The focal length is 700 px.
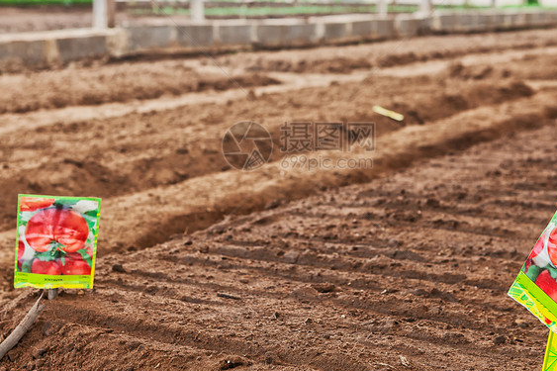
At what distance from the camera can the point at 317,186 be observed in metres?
4.69

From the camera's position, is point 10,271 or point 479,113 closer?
point 10,271

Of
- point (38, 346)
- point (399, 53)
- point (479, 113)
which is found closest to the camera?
point (38, 346)

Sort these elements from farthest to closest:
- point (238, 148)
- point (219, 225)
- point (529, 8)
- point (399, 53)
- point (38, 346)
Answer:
1. point (529, 8)
2. point (399, 53)
3. point (238, 148)
4. point (219, 225)
5. point (38, 346)

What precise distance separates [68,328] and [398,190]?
94.7 inches

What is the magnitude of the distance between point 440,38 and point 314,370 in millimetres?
13177

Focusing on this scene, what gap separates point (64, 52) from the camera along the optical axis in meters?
8.66

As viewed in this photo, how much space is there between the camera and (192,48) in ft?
33.9

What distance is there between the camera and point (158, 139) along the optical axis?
18.5 feet

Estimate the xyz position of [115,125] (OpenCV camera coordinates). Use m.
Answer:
(-1.39, -0.52, 6.04)

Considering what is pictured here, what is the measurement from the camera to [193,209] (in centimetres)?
423

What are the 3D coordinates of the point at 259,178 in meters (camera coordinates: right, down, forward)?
(-0.13, -0.05, 4.85)

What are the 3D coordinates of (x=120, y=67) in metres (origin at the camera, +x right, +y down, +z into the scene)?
(-1.95, -1.45, 8.67)

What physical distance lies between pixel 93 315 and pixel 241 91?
5442 millimetres

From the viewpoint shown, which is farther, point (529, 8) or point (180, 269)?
point (529, 8)

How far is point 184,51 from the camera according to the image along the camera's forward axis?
10179 mm

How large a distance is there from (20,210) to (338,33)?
35.6 feet

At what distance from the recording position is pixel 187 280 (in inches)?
119

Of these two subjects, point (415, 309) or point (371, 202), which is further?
point (371, 202)

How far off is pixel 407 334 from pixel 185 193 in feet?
7.71

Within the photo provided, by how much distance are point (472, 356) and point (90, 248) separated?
4.55ft

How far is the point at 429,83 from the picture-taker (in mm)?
8357

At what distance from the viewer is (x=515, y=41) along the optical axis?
1425 centimetres
